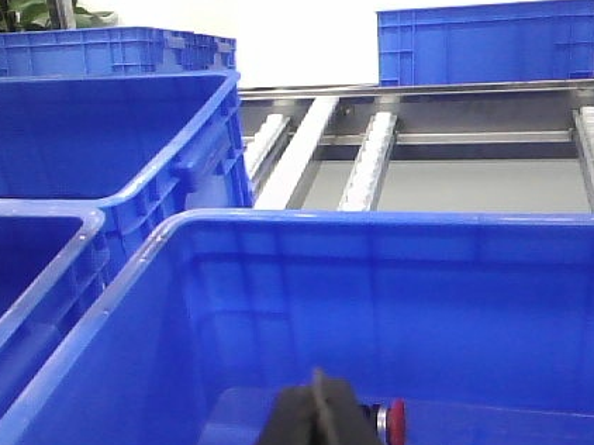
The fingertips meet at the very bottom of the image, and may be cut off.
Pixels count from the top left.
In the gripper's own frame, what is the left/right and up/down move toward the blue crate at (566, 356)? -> Shift 17.6 centimeters to the right and 16.8 centimeters down.
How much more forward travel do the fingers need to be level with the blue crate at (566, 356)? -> 32.4 centimeters along the approach axis.
